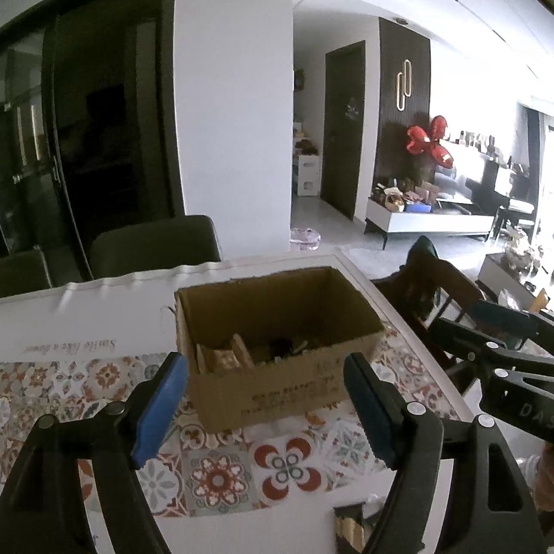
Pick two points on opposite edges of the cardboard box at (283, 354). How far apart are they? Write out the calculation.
Real span: about 19.6 cm
Endpoints: (267, 276), (296, 414)
Apparent span = sqrt((296 - 267)^2 + (414 - 276)^2) = 141 px
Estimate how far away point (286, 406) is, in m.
0.32
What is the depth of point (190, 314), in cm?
36.3
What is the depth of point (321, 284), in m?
0.40
